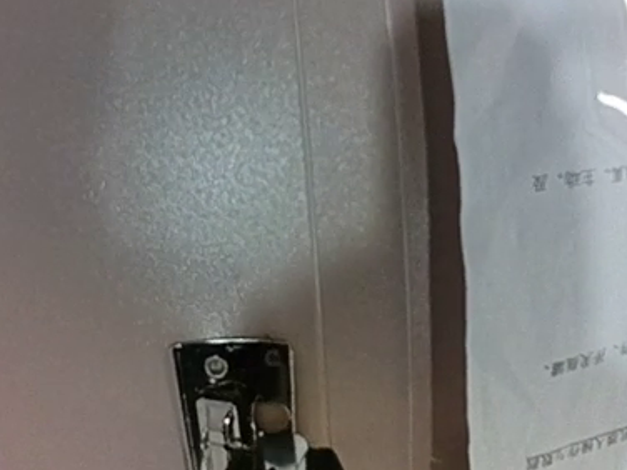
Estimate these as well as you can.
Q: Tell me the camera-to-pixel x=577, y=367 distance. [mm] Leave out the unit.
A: 135
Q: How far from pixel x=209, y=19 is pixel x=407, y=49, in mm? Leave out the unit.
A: 46
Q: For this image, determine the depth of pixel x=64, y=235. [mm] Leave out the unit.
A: 138
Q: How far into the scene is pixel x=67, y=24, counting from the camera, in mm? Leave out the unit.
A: 125
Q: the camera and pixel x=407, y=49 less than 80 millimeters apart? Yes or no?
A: no
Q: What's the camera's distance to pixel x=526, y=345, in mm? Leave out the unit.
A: 134
